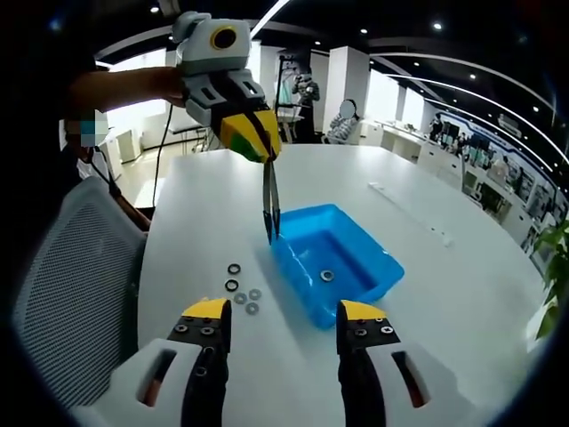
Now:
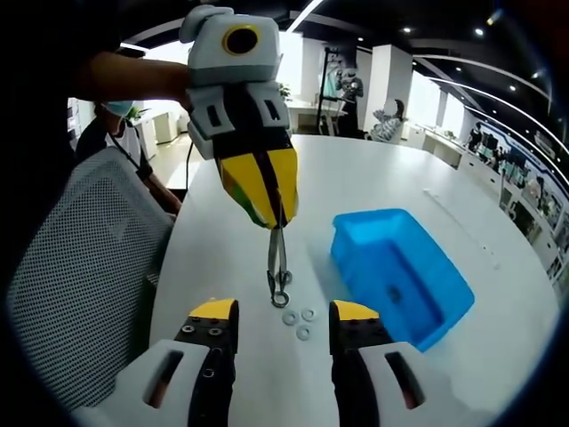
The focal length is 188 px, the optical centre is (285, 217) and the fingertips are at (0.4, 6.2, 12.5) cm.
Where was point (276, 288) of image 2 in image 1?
[228, 278]
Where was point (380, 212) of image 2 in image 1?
[311, 208]
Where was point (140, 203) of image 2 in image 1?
[117, 222]
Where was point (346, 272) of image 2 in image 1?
[282, 260]
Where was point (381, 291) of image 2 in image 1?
[315, 273]
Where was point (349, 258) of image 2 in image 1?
[285, 249]
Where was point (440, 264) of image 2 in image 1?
[369, 246]
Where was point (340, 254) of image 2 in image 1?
[277, 247]
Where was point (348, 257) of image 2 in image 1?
[284, 248]
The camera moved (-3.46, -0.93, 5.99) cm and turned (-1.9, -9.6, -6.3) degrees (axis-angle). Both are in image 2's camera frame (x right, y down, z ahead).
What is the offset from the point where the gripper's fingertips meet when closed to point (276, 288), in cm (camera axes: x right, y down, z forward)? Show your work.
Same point in image 1: (228, 278)
Lens distortion: small
With the camera's turn undone = (228, 278) rotated by (1.9, 9.6, 6.3) degrees = (256, 264)
Parallax in y = 264 − 288 = -24 px
Pixels from centre = 264 − 217 = 47 px
Depth = (focal length × move down − pixels from centre × move ahead) / parallax = (188 × (-0.93) − 47 × 5.99) / (-24) = (-174.84 − 281.53) / (-24) = -456.37 / (-24) = 19.0 cm
Right of the camera ≈ -1.0 cm
Down from the camera ≈ 7.6 cm
Offset = (right, down, depth) − fingertips = (-1.0, 7.6, 19.0) − (0.4, 6.2, 12.5) = (-1.4, 1.4, 6.5) cm
Between the fingers? no
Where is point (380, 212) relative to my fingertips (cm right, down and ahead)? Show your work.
Same point in image 1: (311, 208)
Lens distortion: too large to triangulate
Depth by eye ≈ 22.4 cm
Right of the camera ≈ 12.4 cm
Down from the camera ≈ -0.7 cm
Offset = (right, down, depth) − fingertips = (12.4, -0.7, 22.4) − (0.4, 6.2, 12.5) = (12.0, -6.9, 9.9) cm
Between the fingers? no
